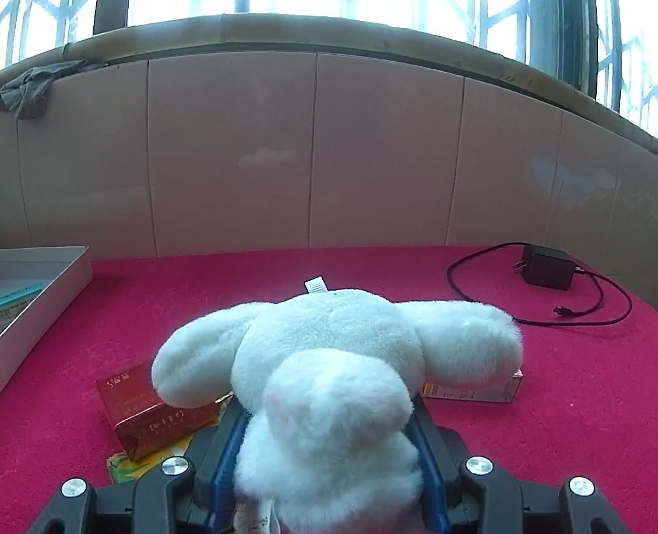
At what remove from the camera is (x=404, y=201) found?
1.514 ft

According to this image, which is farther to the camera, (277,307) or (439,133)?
(439,133)

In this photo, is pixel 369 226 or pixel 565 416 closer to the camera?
pixel 565 416

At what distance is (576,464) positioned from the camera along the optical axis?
159 millimetres

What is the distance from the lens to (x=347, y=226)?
45.9cm

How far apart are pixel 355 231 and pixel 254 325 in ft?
1.205

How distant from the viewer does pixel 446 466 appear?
7.1 cm

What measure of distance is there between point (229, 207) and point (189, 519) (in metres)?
0.393

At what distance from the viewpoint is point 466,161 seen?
0.455 metres

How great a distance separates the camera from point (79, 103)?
1.065 ft

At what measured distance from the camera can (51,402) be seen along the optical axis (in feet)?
0.600

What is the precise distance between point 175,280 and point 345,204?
0.223 meters

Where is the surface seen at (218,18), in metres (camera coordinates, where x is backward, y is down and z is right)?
(-0.348, -0.308, -0.132)

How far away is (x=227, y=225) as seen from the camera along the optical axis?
427 mm

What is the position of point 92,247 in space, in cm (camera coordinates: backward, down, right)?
(-39.6, -3.3, -30.6)

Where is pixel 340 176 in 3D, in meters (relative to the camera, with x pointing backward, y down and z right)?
(-0.432, -0.112, 0.014)

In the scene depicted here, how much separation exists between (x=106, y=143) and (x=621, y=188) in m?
0.866

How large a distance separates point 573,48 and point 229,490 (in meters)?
0.897

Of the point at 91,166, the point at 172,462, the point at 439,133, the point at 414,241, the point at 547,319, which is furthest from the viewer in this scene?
the point at 414,241

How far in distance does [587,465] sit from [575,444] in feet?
0.064

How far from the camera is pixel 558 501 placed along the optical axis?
0.059 m

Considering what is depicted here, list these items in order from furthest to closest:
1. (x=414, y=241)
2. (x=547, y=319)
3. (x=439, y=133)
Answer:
(x=414, y=241) > (x=439, y=133) > (x=547, y=319)

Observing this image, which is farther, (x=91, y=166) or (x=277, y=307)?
(x=91, y=166)
